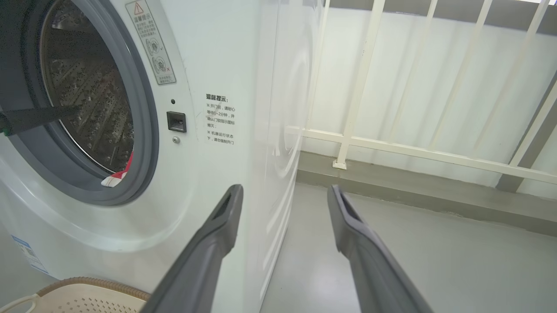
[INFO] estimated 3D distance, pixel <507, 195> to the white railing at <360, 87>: 94 cm
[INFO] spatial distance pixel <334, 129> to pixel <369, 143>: 18 cm
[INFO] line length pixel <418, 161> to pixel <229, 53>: 120 cm
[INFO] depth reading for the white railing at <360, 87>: 90 cm
